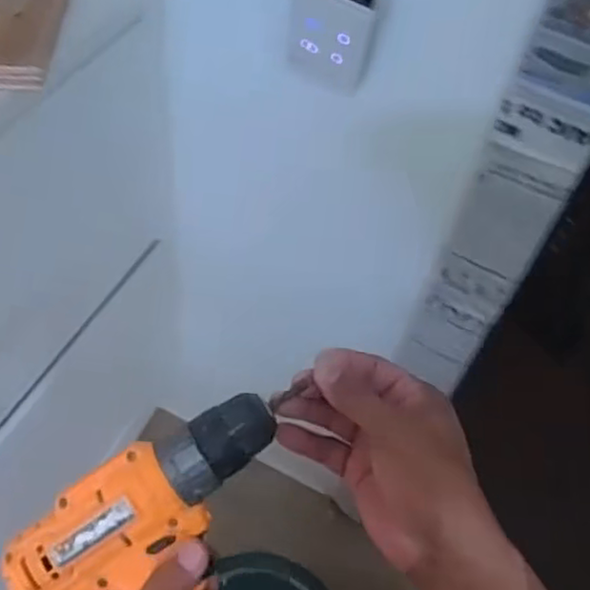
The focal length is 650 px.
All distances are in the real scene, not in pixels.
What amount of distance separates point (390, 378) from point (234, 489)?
39.81 inches

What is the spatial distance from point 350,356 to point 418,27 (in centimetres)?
51.1

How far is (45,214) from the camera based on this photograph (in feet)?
2.510

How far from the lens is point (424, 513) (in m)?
0.376

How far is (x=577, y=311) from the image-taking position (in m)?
1.864

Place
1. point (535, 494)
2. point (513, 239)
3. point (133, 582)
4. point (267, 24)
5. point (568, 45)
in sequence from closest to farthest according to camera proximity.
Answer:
point (133, 582), point (568, 45), point (513, 239), point (267, 24), point (535, 494)

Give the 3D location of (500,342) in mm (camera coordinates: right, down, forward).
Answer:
(636, 145, 2093)

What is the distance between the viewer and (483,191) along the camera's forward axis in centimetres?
71.9

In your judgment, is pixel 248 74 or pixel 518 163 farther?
pixel 248 74

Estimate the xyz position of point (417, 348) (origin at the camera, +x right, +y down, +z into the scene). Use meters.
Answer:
(0.181, 0.078, 0.990)

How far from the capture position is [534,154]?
65.3cm

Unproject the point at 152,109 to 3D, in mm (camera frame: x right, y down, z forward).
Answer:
(-187, -244, 836)

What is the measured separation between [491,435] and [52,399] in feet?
5.277

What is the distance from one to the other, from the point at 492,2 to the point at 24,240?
0.616 metres

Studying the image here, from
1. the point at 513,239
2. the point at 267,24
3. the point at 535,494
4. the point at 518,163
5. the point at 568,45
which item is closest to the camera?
the point at 568,45

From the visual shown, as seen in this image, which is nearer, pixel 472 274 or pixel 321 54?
pixel 321 54

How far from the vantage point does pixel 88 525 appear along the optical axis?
1.286 ft

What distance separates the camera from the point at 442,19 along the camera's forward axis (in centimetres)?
78.4

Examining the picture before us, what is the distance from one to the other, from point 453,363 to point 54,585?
68.8cm

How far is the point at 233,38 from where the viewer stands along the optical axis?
0.826m

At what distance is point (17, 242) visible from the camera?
2.445ft

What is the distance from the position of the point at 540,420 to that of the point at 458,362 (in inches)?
47.28

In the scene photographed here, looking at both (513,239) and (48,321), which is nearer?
(513,239)
